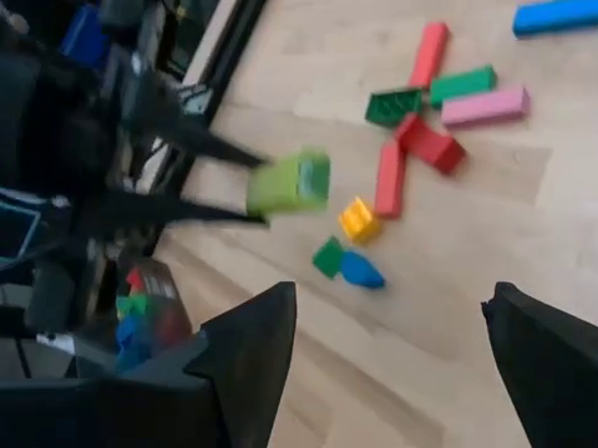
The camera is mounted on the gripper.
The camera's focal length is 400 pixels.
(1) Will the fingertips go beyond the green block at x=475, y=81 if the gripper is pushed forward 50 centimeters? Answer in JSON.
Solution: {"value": true}
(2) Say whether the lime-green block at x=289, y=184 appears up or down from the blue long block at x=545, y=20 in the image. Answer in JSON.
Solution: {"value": "down"}
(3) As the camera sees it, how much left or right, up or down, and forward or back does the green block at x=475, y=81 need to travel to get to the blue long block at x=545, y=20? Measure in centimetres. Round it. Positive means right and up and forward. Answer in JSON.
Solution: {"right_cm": 5, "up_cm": 4, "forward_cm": -3}
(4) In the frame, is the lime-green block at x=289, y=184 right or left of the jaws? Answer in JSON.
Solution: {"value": "left"}
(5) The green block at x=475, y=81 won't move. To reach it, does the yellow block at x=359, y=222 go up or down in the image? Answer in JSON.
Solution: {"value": "up"}
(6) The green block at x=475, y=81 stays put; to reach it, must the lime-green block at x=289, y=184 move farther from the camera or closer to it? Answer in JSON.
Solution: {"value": "farther"}
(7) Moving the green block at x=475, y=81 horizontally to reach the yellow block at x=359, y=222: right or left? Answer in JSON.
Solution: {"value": "left"}
